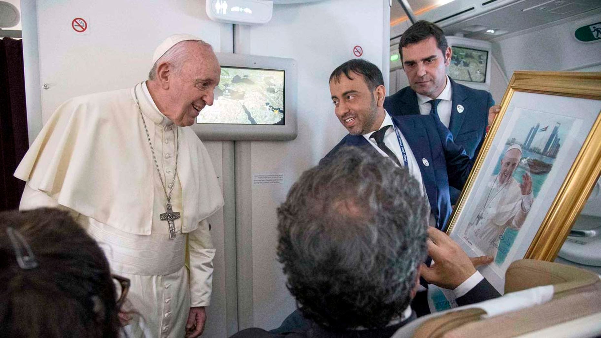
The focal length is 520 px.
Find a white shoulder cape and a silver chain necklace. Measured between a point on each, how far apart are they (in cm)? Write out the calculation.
White shoulder cape: pixel (115, 163), depth ≈ 154.2 cm
Silver chain necklace: pixel (168, 196), depth ≈ 162.3 cm
Gap across the image ≈ 17.2 cm
Depth gap = 162.3 − 154.2 = 8.1 cm
Total distance = √(gap across the image² + depth gap²) = √(17.2² + 8.1²) = 19.0 cm
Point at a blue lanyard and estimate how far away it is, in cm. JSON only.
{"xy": [401, 146], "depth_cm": 181.1}
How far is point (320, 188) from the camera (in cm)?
98.2
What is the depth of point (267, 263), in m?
2.07
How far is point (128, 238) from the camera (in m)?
1.52
